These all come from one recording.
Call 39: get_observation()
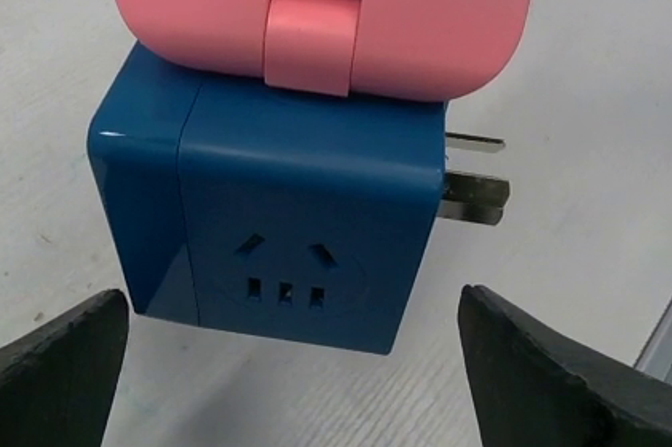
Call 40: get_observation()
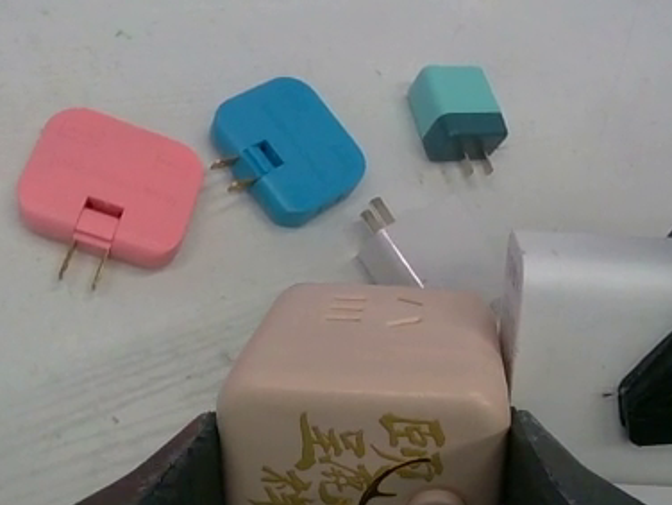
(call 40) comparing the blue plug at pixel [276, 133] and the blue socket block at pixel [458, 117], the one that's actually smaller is the blue socket block.
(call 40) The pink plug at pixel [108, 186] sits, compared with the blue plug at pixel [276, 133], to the left in the photo.
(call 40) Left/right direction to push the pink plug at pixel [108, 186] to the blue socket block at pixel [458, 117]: right.
